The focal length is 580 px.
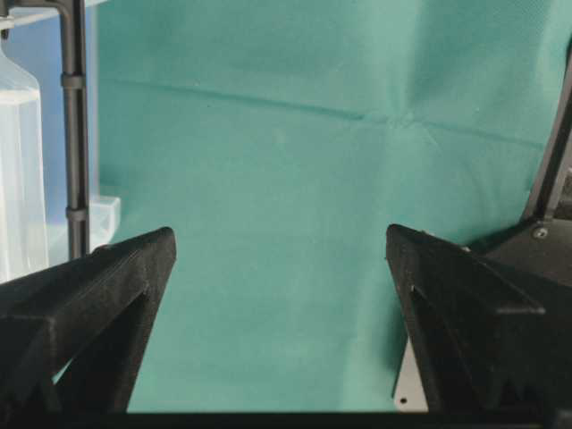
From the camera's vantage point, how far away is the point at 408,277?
0.138 metres

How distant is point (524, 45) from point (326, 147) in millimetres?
124

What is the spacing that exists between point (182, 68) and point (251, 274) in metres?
0.140

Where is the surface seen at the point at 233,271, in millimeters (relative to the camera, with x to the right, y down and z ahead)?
(-33, 33, 388)

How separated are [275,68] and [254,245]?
114 millimetres

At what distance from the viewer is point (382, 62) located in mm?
333

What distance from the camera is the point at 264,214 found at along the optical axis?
372mm

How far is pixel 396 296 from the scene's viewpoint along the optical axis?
0.390 m

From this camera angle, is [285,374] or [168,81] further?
[285,374]

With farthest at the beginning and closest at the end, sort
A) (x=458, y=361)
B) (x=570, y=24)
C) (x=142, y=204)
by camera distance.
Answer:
(x=142, y=204) > (x=570, y=24) > (x=458, y=361)

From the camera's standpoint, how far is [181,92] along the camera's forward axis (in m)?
0.345

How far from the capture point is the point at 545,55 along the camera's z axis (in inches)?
12.86

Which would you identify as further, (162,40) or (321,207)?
(321,207)

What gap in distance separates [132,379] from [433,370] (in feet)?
0.217

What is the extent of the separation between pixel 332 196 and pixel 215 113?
0.088 metres

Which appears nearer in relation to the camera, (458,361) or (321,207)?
(458,361)

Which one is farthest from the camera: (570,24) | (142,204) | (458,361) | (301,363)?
(301,363)

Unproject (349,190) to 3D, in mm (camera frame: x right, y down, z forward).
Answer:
(42, -20, 364)

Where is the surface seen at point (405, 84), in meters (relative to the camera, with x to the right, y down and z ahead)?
(0.071, -0.080, 0.337)

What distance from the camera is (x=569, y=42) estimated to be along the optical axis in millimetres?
323

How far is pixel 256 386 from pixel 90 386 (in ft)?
1.041

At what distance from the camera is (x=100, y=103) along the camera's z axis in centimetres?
34.8

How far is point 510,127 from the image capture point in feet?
1.126
